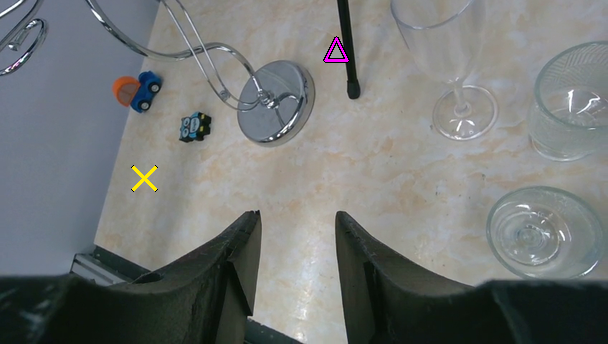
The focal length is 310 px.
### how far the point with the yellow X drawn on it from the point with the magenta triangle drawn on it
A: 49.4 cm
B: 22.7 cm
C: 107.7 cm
A

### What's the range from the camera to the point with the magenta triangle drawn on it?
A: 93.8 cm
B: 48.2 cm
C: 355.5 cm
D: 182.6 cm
B

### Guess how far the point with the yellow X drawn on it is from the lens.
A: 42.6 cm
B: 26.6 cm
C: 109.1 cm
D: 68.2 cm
D

